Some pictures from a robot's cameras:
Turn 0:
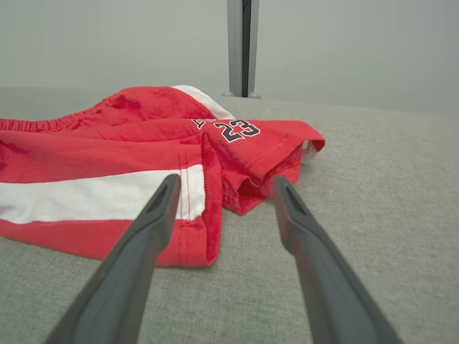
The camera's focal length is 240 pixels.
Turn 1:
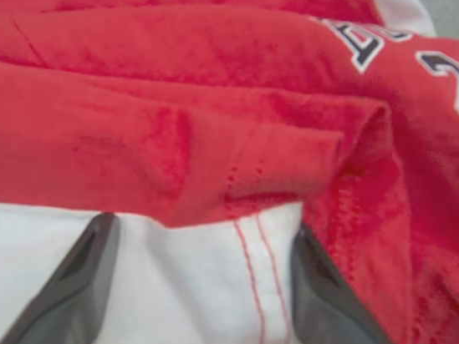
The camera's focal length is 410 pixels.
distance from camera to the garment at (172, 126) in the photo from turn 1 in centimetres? about 10.6 cm
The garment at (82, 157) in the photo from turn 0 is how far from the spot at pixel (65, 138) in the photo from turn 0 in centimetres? about 2.7 cm
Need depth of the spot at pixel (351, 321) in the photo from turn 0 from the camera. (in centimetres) about 5.4 cm
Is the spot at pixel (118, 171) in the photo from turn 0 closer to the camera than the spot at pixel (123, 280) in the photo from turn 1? no
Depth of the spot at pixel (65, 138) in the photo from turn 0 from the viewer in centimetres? about 18.7 cm
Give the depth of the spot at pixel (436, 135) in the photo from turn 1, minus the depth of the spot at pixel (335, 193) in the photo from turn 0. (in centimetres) -10.4 cm
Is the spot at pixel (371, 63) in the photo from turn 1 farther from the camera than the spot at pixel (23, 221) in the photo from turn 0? no
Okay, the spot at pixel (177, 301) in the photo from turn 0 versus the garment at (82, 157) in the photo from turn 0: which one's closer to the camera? the spot at pixel (177, 301) in the photo from turn 0
